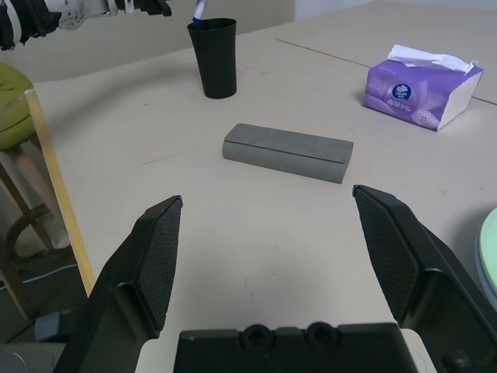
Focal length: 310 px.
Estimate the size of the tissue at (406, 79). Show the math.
Physical size ≈ 14.7 cm
Opposite edges: (371, 68), (468, 101)
Size in pixels = √((468 − 371)² + (101 − 68)²) = 102 px
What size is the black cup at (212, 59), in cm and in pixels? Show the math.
Physical size ≈ 13.5 cm
Opposite edges: (212, 19), (212, 98)
Size in pixels = 98 − 19 = 79 px
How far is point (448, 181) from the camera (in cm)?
34.3
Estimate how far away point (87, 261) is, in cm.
29.3
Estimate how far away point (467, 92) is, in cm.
42.6
